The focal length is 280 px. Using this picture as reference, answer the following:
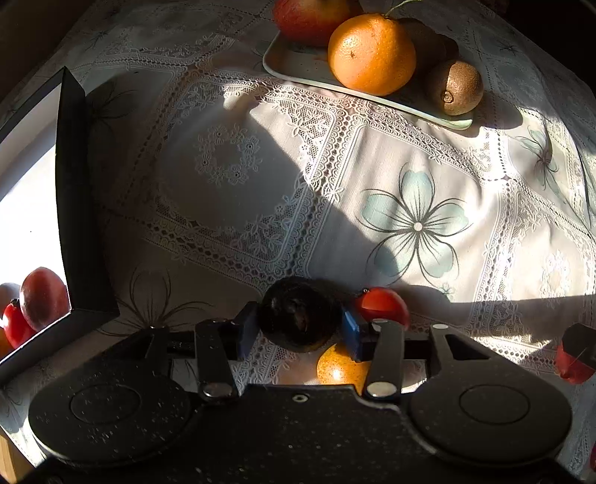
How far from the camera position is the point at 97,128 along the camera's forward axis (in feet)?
0.518

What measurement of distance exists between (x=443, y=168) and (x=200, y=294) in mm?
176

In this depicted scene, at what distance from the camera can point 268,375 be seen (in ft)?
0.486

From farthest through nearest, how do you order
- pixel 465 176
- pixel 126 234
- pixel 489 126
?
pixel 489 126, pixel 465 176, pixel 126 234

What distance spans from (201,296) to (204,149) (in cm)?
9.2

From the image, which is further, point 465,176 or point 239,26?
point 239,26

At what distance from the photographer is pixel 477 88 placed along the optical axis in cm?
15.9

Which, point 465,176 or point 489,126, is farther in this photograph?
point 489,126

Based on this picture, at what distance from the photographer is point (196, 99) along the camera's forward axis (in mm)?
170

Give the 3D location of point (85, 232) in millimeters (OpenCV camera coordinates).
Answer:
(-120, -6, 120)

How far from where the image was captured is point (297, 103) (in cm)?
17.4

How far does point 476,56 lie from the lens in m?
0.238

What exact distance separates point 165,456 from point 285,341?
0.099 metres

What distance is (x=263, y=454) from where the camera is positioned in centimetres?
4.1

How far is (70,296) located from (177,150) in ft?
0.380

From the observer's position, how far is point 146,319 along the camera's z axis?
142 millimetres

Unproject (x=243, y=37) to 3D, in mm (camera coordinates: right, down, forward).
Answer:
(-54, -188, 200)

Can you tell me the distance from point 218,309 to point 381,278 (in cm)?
9.8

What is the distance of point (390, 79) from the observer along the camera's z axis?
0.527 ft

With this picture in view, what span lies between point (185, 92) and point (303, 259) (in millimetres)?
149

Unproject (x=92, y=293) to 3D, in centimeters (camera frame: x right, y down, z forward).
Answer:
(-10.1, 2.4, 10.6)

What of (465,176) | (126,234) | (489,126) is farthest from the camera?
(489,126)

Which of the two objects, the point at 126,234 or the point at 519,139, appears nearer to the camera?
the point at 126,234
